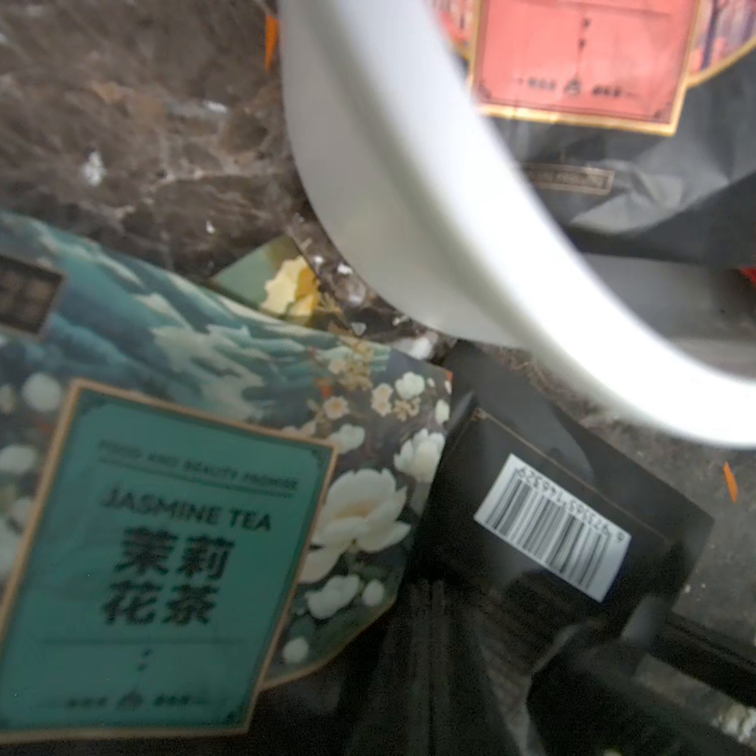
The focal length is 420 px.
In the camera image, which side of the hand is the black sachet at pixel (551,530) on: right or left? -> right
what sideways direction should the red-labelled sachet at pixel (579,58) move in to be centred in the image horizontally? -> left
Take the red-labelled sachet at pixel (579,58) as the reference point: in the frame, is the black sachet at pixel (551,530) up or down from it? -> down
